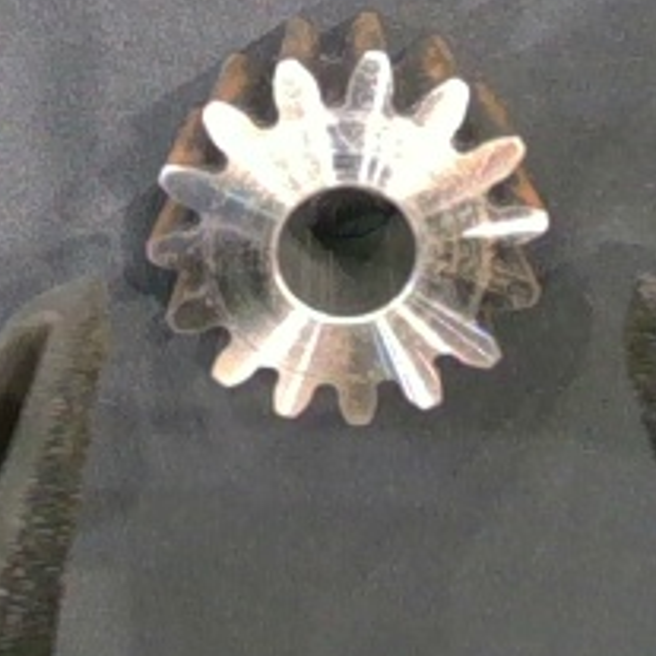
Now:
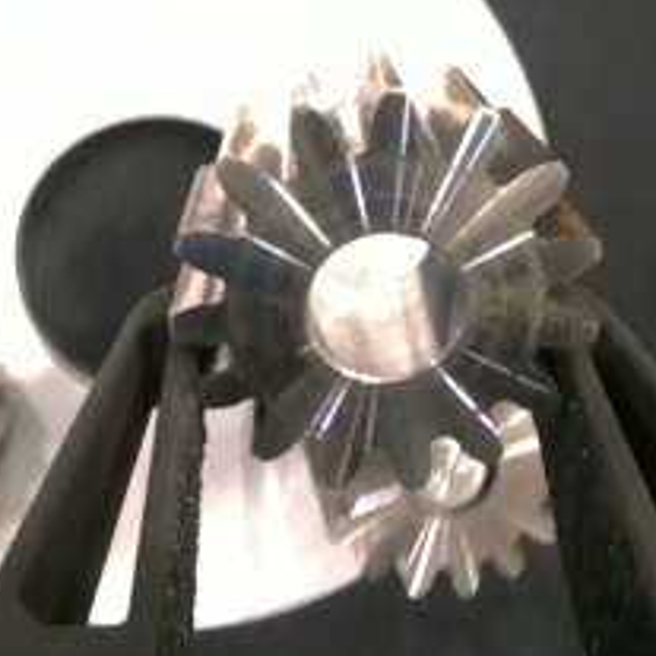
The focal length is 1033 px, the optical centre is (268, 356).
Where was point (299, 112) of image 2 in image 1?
moved
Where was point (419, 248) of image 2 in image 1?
moved
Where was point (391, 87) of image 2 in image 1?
moved
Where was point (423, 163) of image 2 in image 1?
moved
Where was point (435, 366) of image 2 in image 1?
moved
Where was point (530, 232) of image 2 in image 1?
moved
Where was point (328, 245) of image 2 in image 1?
moved
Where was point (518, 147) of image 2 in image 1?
on the gripper
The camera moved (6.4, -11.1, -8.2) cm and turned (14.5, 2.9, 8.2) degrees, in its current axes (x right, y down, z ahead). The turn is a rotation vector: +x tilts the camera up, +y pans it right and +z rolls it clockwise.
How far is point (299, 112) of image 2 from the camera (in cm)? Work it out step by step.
Same point in image 1: it moved, so can't triangulate
Depth by eye ≈ 9.9 cm
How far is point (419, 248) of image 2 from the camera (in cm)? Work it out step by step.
Same point in image 1: it moved, so can't triangulate
Depth by eye ≈ 9.9 cm
